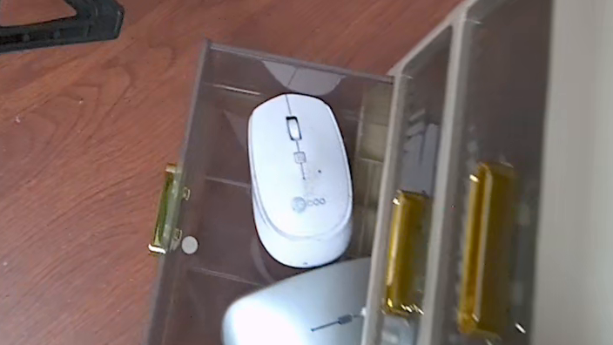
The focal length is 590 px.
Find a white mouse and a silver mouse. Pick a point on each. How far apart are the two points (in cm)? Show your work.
White mouse: pixel (299, 186), depth ≈ 34.4 cm
Silver mouse: pixel (294, 328), depth ≈ 33.4 cm
Difference in the image plane ≈ 7.4 cm
Depth difference = 34.4 - 33.4 = 1.0 cm
Straight-line distance = √(difference in the image plane² + depth difference²) = √(7.4² + 1.0²) = 7.5 cm
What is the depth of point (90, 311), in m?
0.365
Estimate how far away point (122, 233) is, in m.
0.375
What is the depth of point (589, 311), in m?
0.133
